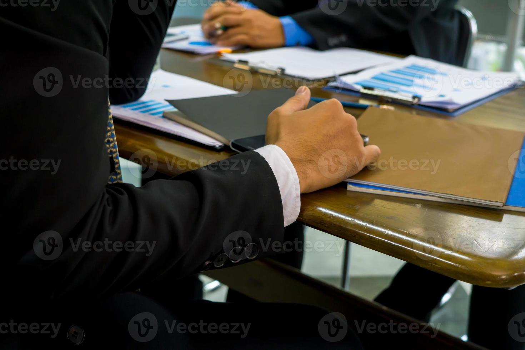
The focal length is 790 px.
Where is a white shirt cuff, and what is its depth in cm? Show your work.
Position in the image: (284, 180)
Opposite edges: (272, 145), (296, 219)
Apparent size = √((296 − 272)² + (219 − 145)²) = 78 px
Actual size ≈ 9.0 cm
Distance = focal length × actual size ÷ apparent size = 790 × 9.0 ÷ 78 = 91.2 cm
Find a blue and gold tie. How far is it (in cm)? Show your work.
Position in the image: (113, 150)
Opposite edges: (108, 101), (116, 183)
Apparent size = √((116 − 108)² + (183 − 101)²) = 82 px
Actual size ≈ 10.1 cm
Distance = focal length × actual size ÷ apparent size = 790 × 10.1 ÷ 82 = 97.3 cm
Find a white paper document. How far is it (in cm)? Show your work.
Position in the image: (430, 82)
Opposite edges: (331, 82), (515, 85)
Apparent size = √((515 − 331)² + (85 − 82)²) = 184 px
Actual size ≈ 31.0 cm
Distance = focal length × actual size ÷ apparent size = 790 × 31.0 ÷ 184 = 133.1 cm
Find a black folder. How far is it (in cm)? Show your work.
Position in the image: (231, 115)
Opposite edges: (164, 116), (314, 103)
Apparent size = √((314 − 164)² + (116 − 103)²) = 151 px
Actual size ≈ 20.6 cm
Distance = focal length × actual size ÷ apparent size = 790 × 20.6 ÷ 151 = 107.8 cm
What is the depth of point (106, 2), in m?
0.83
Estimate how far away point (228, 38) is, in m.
1.61
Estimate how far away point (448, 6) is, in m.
1.76
